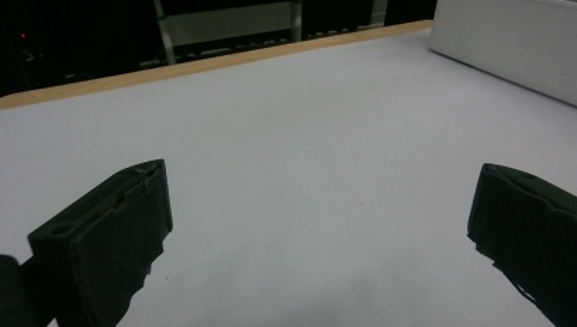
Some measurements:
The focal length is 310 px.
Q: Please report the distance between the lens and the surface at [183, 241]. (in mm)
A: About 194 millimeters
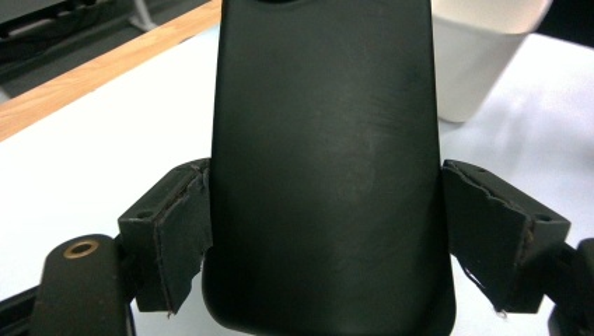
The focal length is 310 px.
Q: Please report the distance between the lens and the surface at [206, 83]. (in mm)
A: About 334 millimeters
